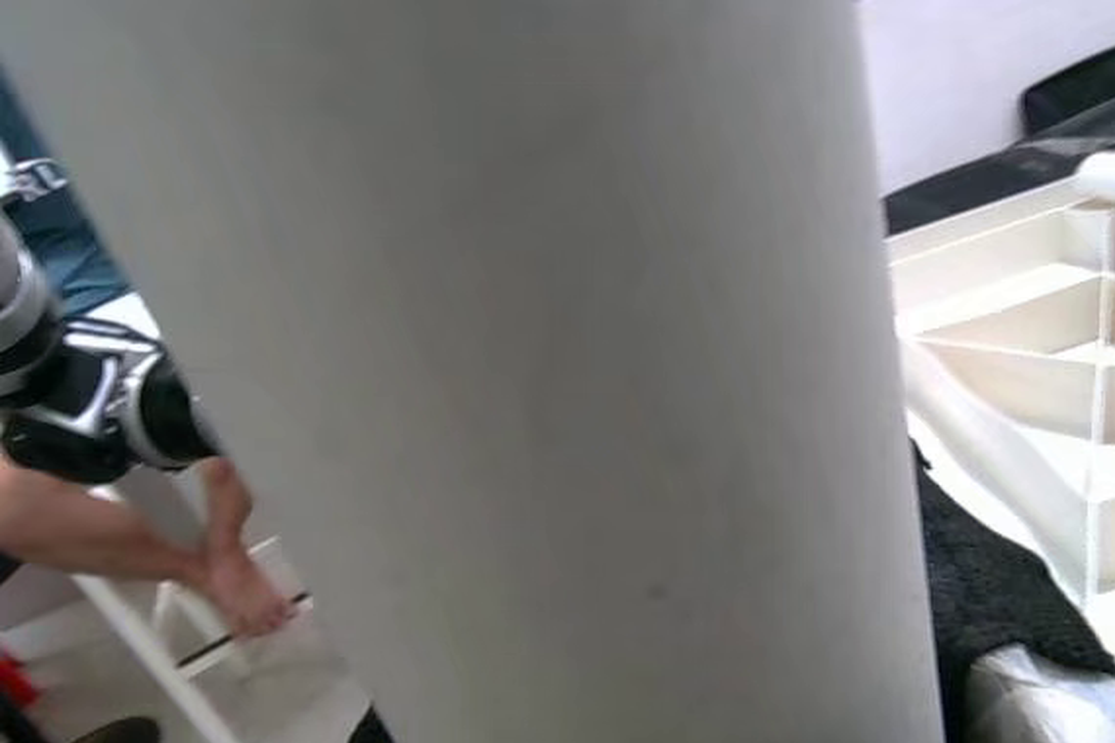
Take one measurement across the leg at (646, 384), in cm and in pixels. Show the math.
True size ≈ 5.0 cm
Opposite edges: (217, 435), (899, 355)
Apparent size = √((899 − 217)² + (435 − 355)²) = 687 px
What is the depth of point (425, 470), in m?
0.050
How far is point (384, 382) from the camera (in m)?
0.047
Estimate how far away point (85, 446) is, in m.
0.384
